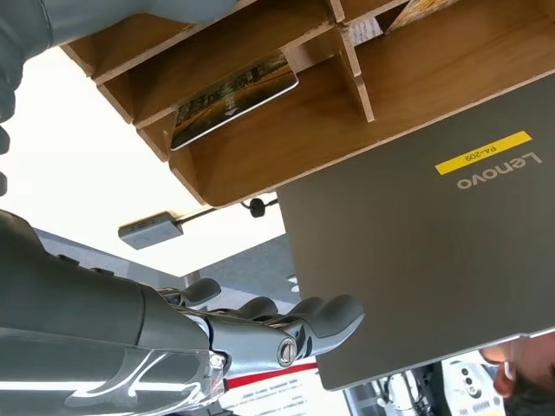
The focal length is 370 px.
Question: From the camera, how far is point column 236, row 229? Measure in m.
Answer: 0.502 metres

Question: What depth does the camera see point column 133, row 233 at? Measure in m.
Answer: 0.414 metres

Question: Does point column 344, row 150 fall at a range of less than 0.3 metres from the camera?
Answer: yes

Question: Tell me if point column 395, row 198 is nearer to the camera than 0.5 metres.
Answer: yes

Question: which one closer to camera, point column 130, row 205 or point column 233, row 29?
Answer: point column 233, row 29

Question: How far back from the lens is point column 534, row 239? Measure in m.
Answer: 0.244 metres

